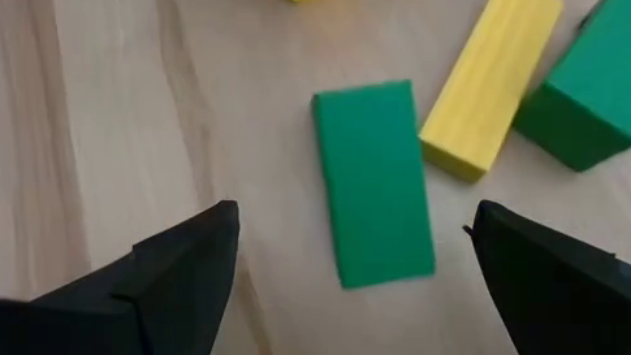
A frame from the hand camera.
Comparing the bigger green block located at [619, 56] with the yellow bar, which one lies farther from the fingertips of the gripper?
bigger green block
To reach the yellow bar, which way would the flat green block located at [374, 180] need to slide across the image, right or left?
right
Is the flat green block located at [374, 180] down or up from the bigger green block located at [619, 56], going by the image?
down
